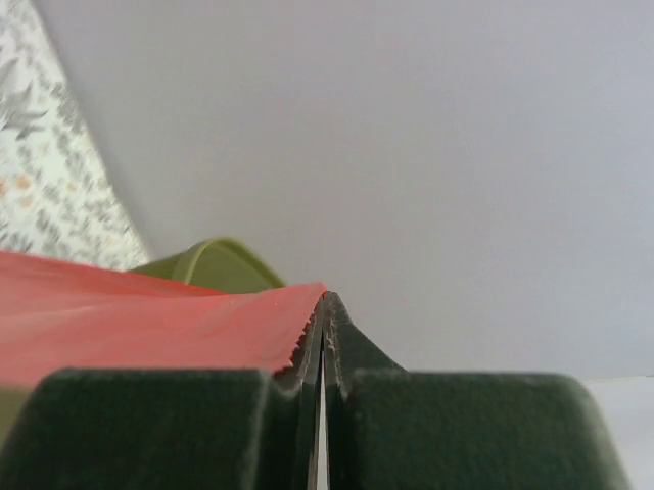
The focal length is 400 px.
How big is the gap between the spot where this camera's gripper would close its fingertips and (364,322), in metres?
0.542

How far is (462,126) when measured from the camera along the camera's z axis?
0.546 meters

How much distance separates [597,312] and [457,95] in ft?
1.262

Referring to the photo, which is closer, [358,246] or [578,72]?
[578,72]

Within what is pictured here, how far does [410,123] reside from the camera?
557mm

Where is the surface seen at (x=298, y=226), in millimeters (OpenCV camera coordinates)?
(-45, -37, 642)

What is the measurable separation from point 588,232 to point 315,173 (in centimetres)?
40.0

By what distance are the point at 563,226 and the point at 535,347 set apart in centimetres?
19.9

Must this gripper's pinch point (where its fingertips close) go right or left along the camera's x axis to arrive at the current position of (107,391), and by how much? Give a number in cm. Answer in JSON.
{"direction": "left", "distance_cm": 1.7}

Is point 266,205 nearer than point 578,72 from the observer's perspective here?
No

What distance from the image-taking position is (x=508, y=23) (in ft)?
1.627

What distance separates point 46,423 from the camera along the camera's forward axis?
31mm

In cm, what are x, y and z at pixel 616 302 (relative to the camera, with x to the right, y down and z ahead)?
(42.7, 7.9, 58.6)

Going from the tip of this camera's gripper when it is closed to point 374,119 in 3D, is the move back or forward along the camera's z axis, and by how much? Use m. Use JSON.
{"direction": "forward", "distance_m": 0.416}

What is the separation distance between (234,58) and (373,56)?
19.9 centimetres

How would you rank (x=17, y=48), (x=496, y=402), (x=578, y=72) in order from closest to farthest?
1. (x=496, y=402)
2. (x=578, y=72)
3. (x=17, y=48)

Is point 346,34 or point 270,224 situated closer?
point 346,34

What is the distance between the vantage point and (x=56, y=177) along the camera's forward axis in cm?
57.1

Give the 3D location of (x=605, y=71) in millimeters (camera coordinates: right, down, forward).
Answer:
(348, -222, 496)

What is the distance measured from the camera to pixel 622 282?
57.6 centimetres

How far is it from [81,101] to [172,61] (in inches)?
6.82

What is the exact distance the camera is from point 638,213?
21.40 inches

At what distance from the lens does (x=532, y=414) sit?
0.104 feet

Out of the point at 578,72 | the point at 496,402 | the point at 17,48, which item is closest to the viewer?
the point at 496,402

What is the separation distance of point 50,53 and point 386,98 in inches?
20.14

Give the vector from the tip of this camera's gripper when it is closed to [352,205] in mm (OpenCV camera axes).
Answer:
(39, -86, 464)

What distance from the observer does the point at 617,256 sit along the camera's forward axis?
1.857 feet
